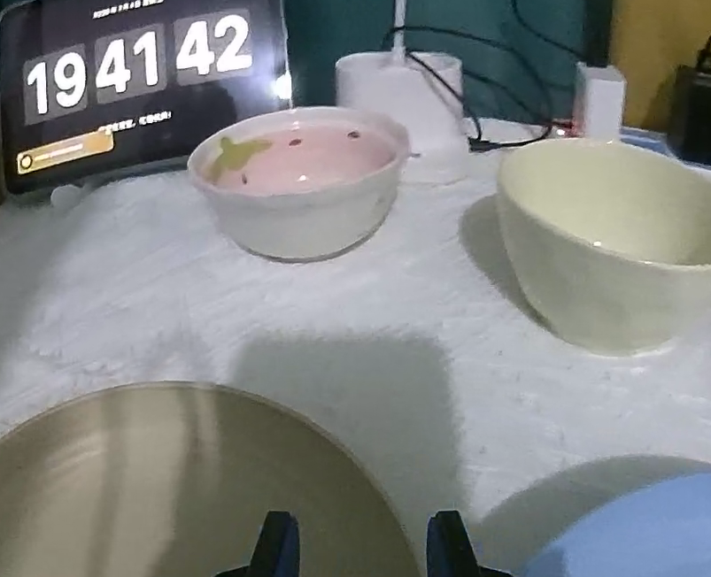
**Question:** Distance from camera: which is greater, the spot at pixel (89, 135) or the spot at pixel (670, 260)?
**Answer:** The spot at pixel (89, 135)

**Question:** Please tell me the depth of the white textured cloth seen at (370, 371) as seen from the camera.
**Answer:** 23.3 cm

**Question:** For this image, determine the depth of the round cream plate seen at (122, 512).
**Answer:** 17.8 cm

